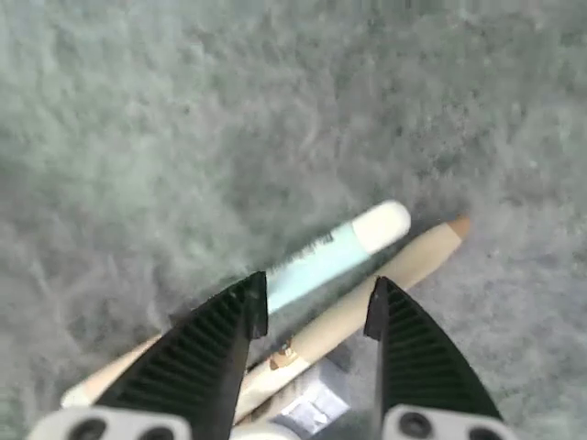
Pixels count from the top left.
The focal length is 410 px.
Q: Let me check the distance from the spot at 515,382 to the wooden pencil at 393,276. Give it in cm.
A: 6.1
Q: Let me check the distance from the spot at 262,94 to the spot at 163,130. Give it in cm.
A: 3.1
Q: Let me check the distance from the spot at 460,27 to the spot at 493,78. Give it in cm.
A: 1.6
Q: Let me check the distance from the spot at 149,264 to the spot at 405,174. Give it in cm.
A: 8.6
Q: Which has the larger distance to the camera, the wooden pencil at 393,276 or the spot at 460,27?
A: wooden pencil at 393,276
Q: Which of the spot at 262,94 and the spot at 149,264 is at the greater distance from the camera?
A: spot at 149,264
